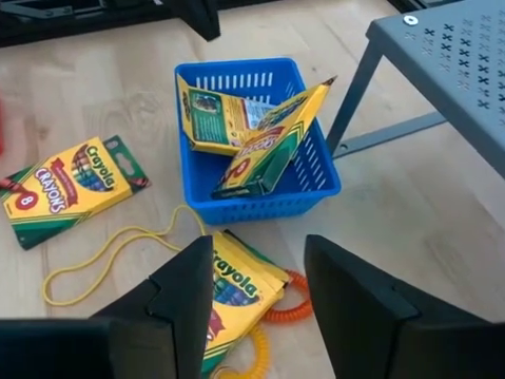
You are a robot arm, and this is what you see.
the yellow cardboard crayon pack at pixel <62, 189> length estimate: 11.5 centimetres.
depth to the blue basket at pixel <259, 79>: 33.2 centimetres.
